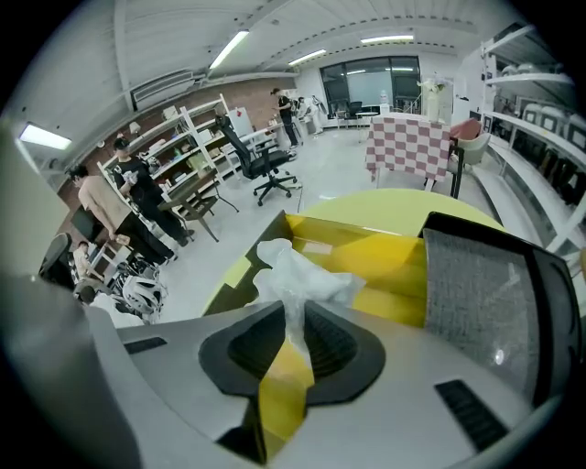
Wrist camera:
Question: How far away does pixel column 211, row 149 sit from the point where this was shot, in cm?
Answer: 308.3 centimeters.

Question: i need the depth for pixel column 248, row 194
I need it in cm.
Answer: 226.1 centimeters.

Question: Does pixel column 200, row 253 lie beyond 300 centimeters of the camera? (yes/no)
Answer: No.

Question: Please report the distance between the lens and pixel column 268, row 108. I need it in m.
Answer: 4.131 meters.

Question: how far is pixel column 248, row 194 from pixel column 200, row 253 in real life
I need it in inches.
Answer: 48.5 inches.

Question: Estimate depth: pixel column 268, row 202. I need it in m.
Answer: 1.876 meters.

